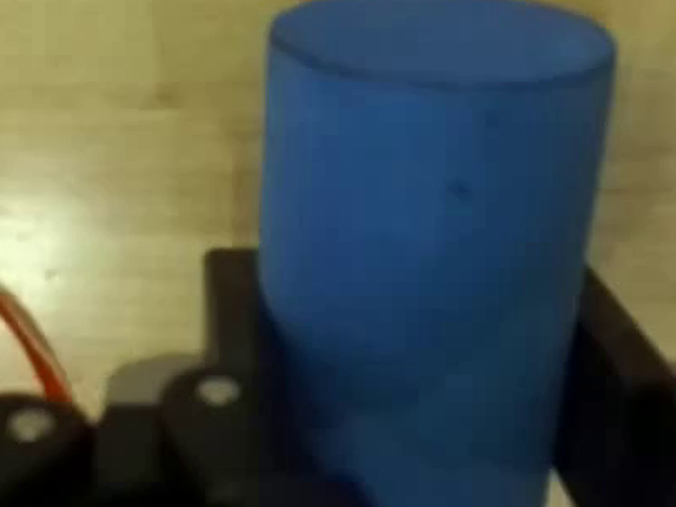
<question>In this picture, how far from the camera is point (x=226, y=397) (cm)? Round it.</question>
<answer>Maybe 12 centimeters.</answer>
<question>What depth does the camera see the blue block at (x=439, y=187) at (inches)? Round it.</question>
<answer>Its depth is about 5 inches.</answer>
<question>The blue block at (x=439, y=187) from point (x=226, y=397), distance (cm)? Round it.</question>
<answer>About 3 centimeters, straight-line.</answer>
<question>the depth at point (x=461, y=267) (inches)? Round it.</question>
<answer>About 5 inches.</answer>
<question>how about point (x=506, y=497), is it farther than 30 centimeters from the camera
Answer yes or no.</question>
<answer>No</answer>
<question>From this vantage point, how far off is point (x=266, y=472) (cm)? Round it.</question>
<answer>That's 11 centimeters.</answer>
